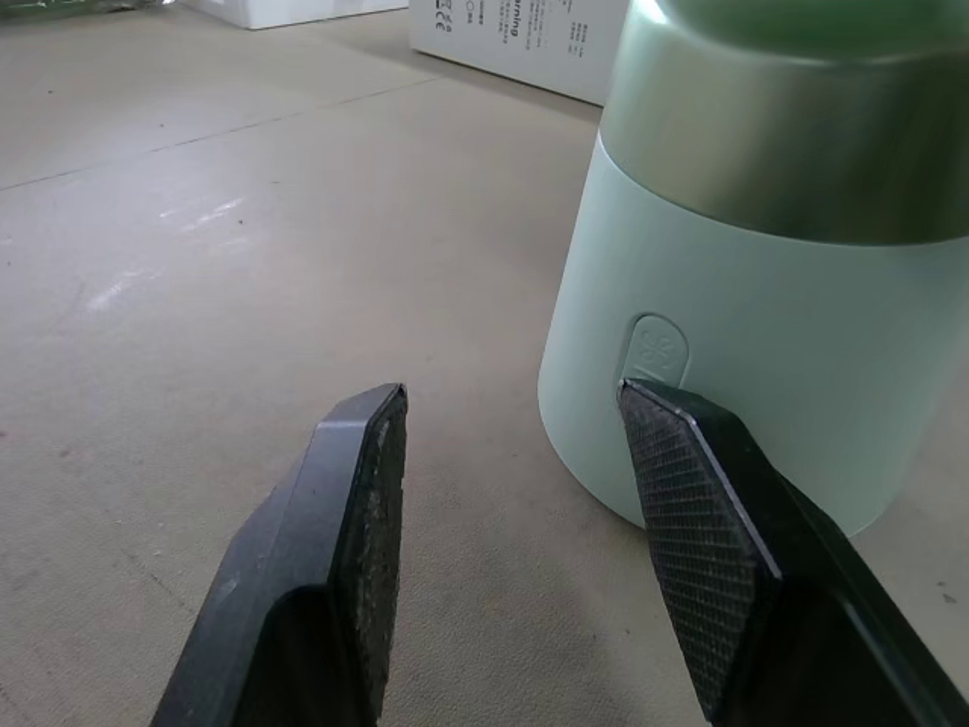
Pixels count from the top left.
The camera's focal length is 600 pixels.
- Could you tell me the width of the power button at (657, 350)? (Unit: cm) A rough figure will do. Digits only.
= 1
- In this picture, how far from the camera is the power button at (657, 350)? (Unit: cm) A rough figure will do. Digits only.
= 10
